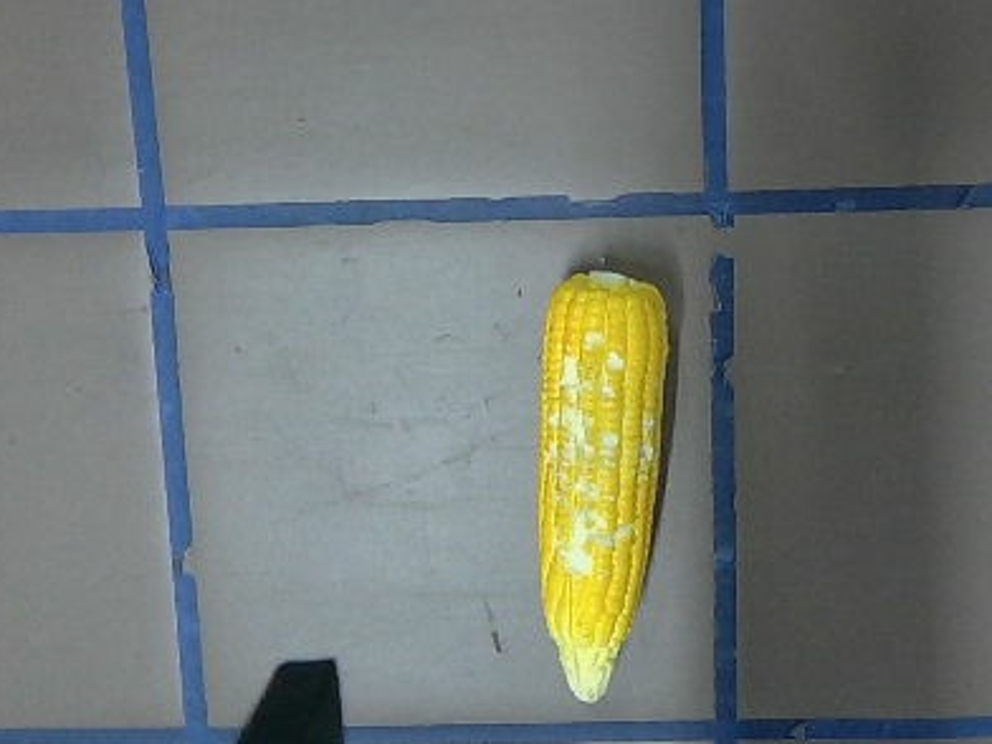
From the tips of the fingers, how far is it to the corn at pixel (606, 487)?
Around 29.2 cm, I'd say.
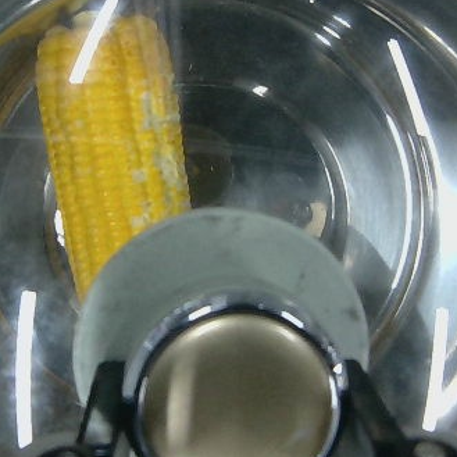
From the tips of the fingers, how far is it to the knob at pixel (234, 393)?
Around 2.6 cm, I'd say.
